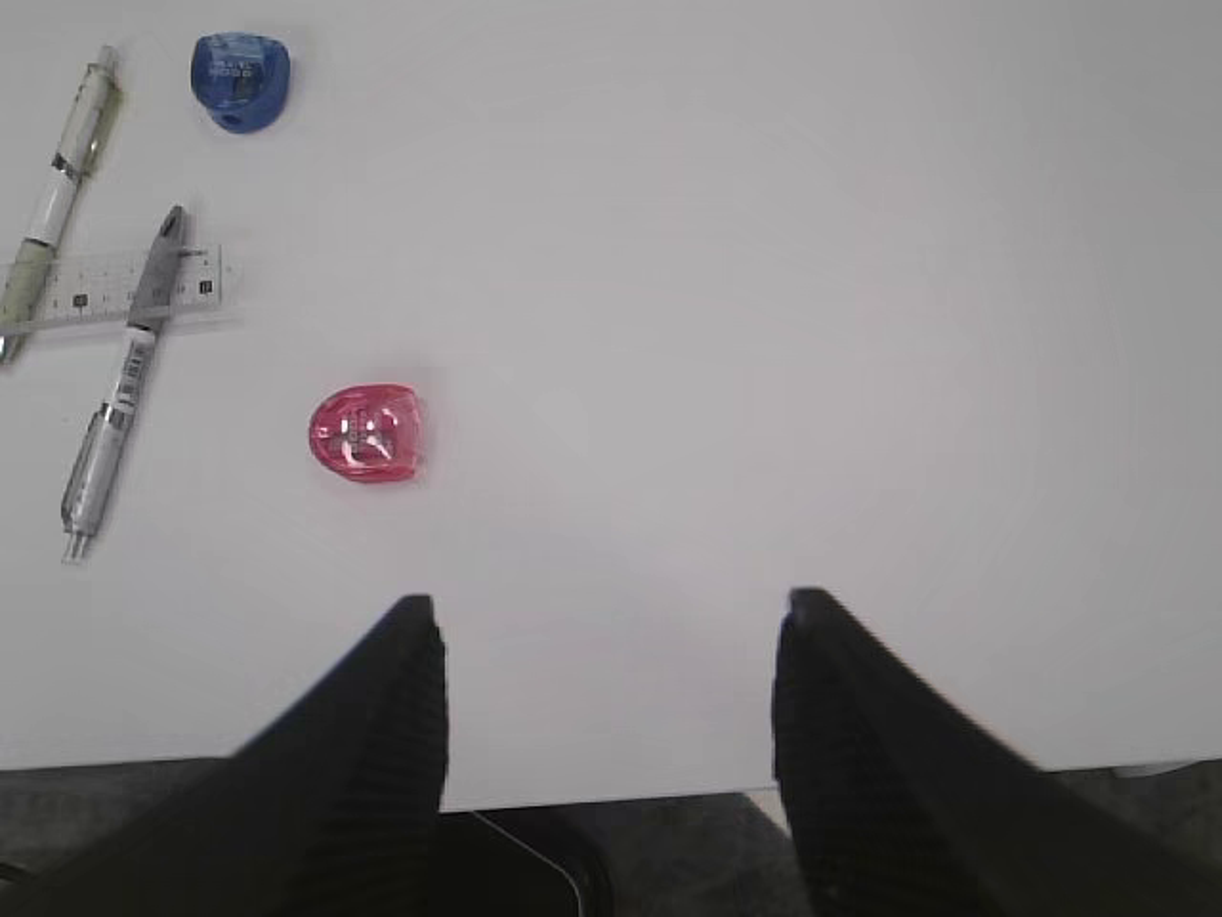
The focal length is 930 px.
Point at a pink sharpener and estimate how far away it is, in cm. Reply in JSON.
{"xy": [363, 436], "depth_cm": 36.0}
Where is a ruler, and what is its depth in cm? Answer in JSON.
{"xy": [86, 287], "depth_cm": 38.1}
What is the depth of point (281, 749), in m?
0.081
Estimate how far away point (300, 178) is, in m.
0.403
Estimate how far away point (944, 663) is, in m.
0.355
